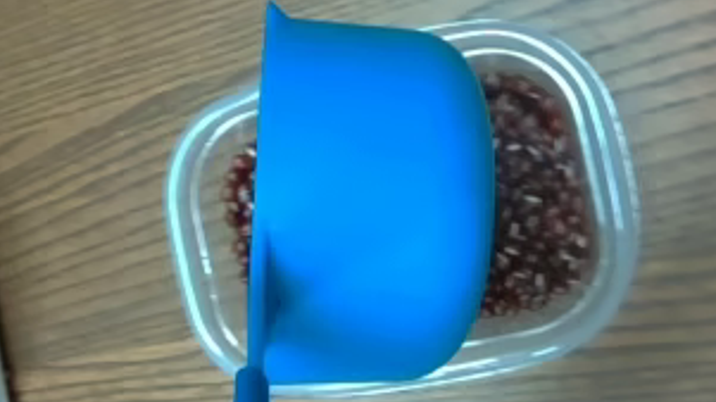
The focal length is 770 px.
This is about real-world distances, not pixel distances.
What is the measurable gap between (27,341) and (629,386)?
0.952 feet

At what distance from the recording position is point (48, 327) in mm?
383

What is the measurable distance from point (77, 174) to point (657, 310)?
0.272 metres

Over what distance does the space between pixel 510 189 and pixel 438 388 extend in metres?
0.100

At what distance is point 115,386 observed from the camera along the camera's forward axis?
374mm

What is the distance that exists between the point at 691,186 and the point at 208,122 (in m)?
0.187

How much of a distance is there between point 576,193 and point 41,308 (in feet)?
0.877

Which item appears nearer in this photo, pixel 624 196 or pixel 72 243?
pixel 624 196

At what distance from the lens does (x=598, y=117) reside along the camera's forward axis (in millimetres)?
254

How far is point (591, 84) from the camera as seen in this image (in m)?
0.257

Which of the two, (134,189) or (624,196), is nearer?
(624,196)

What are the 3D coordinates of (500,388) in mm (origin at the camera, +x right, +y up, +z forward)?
(60, -80, 332)

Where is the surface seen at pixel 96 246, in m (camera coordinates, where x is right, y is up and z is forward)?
(-0.132, -0.023, 0.375)

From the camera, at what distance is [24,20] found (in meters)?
0.383

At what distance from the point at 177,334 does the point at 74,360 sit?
0.202ft

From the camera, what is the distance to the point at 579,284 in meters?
0.280

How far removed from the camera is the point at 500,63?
0.887ft

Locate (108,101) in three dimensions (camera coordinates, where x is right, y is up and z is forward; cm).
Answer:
(-12.3, 4.9, 37.3)

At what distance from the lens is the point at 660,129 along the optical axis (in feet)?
1.039

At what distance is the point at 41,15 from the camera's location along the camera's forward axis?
14.98 inches
